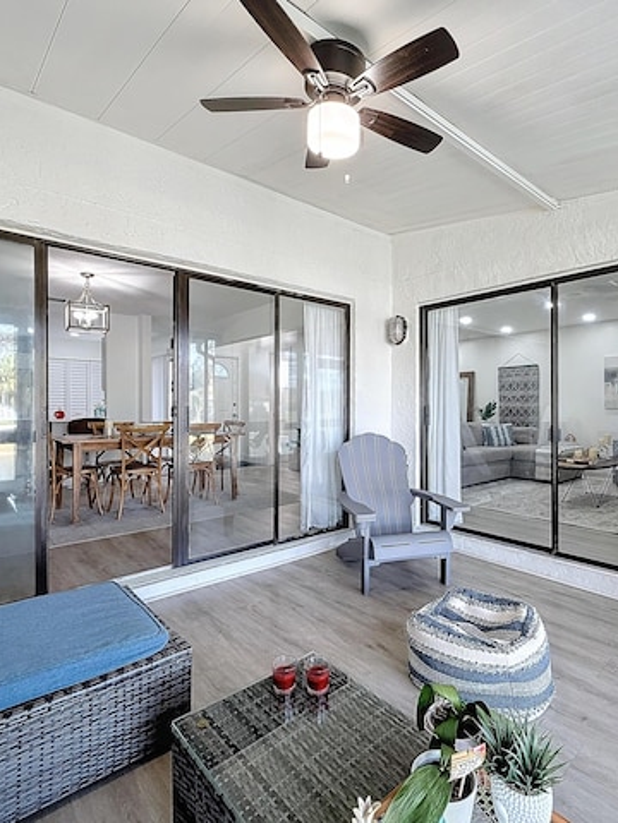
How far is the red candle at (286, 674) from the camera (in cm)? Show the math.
Opposite edges: (284, 657), (284, 695)
Actual size: about 12.5 cm
Apparent size = 695 - 657 = 38 px
Focal length: about 440 px
Distance = focal length * actual size / apparent size = 440 * 12.5 / 38 = 144.7 cm
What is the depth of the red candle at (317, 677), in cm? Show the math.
Opposite edges: (317, 660), (317, 695)
Actual size: about 11.4 cm
Apparent size = 695 - 660 = 35 px
Distance = focal length * actual size / apparent size = 440 * 11.4 / 35 = 143.3 cm
